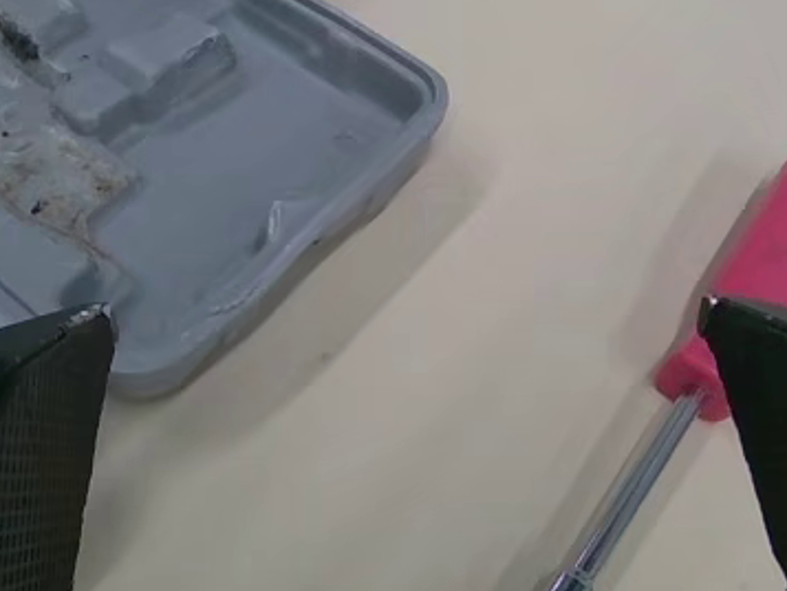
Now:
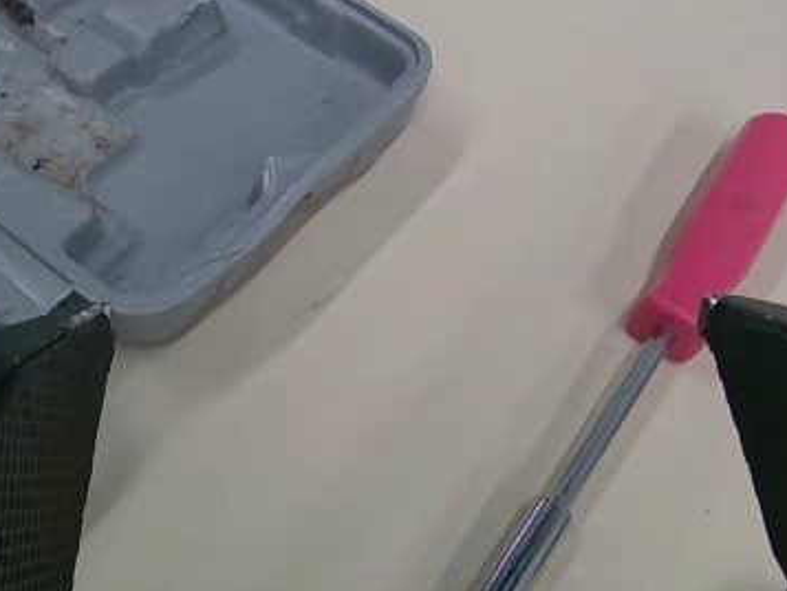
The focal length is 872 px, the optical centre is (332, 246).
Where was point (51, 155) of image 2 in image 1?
[50, 198]
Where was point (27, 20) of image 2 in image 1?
[31, 56]
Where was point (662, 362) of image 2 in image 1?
[694, 422]
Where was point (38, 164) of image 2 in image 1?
[37, 207]
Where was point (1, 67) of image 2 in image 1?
[4, 104]
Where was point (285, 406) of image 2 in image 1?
[288, 468]
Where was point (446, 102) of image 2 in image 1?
[465, 139]
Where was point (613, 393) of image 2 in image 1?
[640, 456]
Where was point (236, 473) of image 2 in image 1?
[235, 540]
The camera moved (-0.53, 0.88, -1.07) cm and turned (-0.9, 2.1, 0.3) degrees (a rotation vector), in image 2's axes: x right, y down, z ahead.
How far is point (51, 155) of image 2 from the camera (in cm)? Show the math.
Match in image 1: (50, 198)
Lens distortion: small
Without the rotation = (50, 198) rotated by (0.9, -2.1, -0.3) degrees = (14, 185)
Parallax in x = 14 - 51 = -37 px
Pixels from centre = 14 - 332 = -318 px
Depth = (focal length * move right - pixels from centre * move ahead) / parallax = (872 * (-0.53) - (-318) * (-1.07)) / (-37) = (-462.16 - 340.26) / (-37) = -802.42 / (-37) = 21.7 cm
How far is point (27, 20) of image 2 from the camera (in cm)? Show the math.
Match in image 1: (31, 56)
Lens distortion: small
Without the rotation = (31, 56) rotated by (0.9, -2.1, -0.3) degrees = (-7, 41)
Parallax in x = -7 - 27 = -34 px
Pixels from centre = -7 - 332 = -339 px
Depth = (focal length * move right - pixels from centre * move ahead) / parallax = (872 * (-0.53) - (-339) * (-1.07)) / (-34) = (-462.16 - 362.73) / (-34) = -824.89 / (-34) = 24.3 cm
